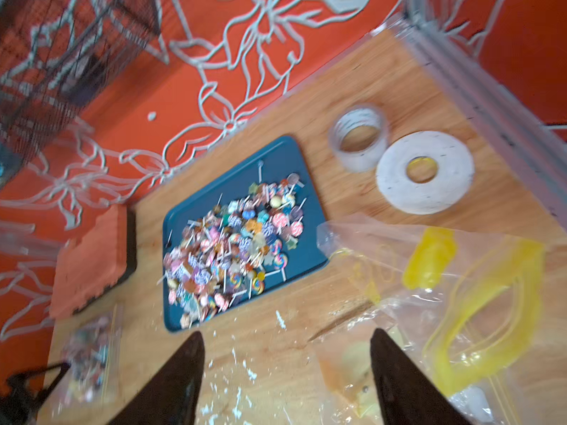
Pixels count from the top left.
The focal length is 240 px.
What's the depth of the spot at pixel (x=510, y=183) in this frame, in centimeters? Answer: 29.2 cm
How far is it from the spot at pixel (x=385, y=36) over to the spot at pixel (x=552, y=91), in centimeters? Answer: 28.8 cm
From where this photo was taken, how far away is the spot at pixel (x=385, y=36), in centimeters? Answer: 45.7 cm
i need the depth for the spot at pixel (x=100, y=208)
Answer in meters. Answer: 0.738 m
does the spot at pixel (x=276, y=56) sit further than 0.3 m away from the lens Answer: yes
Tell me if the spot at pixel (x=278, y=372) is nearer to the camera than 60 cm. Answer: yes
